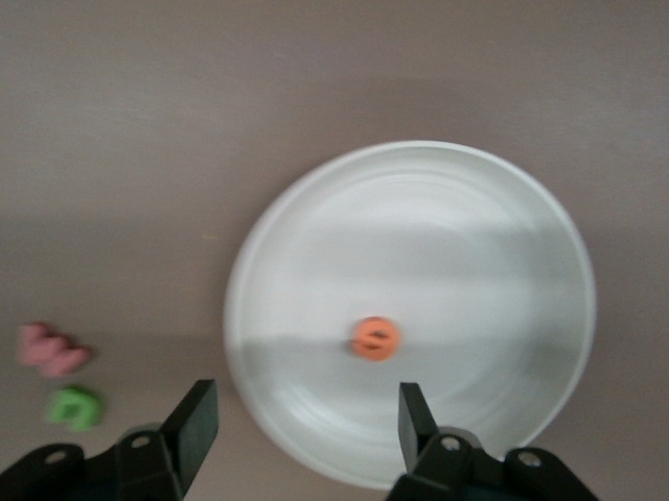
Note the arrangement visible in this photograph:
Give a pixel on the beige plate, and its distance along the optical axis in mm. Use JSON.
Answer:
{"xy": [501, 219], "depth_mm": 227}

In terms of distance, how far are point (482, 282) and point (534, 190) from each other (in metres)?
0.059

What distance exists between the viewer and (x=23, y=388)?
0.246 meters

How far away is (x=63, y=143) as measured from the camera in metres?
0.221

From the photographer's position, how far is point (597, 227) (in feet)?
0.780

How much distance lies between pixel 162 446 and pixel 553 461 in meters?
0.104

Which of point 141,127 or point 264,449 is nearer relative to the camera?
point 141,127

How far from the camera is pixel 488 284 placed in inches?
9.32

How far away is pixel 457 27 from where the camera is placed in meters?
0.216

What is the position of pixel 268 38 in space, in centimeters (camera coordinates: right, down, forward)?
(-3.7, -11.4, 21.4)

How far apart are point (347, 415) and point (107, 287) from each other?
163 millimetres

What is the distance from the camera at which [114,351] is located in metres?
0.243

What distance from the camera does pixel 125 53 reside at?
21.4 centimetres

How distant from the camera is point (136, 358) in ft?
0.802

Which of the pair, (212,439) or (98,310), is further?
(98,310)

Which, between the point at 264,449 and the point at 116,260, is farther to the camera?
the point at 264,449

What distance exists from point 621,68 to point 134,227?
0.287 meters

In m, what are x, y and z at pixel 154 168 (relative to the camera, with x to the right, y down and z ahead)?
(-0.102, -0.047, 0.225)
